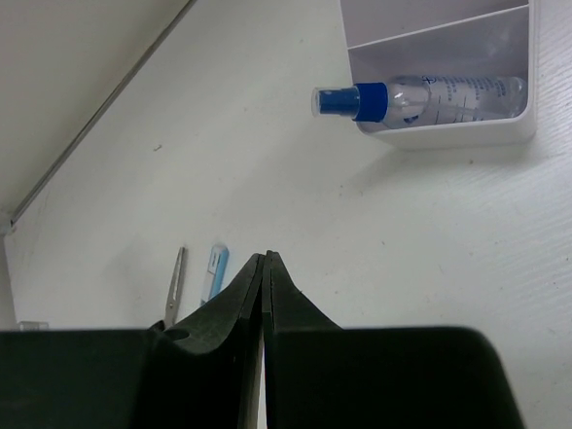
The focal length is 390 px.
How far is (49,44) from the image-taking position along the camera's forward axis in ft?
1.508

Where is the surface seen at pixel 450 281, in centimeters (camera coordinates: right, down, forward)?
(11.9, 4.8, 27.8)

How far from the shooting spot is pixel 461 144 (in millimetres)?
256

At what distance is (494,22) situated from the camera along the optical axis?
186 mm

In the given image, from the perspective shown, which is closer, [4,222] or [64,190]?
[64,190]

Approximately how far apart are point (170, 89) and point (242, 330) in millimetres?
444

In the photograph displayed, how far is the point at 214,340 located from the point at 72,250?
24.38 inches

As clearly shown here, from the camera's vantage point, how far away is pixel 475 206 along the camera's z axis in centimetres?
27.0

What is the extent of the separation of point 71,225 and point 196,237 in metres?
0.293

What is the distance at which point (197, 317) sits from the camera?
8.5 centimetres

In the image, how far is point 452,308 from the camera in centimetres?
27.7

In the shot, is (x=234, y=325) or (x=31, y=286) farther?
(x=31, y=286)

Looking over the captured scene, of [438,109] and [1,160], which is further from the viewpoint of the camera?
[1,160]

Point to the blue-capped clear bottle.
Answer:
(434, 96)

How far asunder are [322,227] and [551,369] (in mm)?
187

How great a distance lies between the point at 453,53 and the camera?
0.213 meters

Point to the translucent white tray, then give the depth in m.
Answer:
(453,135), 0.231 m

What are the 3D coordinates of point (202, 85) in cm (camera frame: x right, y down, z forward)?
(-9.4, -14.6, 43.1)

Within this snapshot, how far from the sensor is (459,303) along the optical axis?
274 millimetres
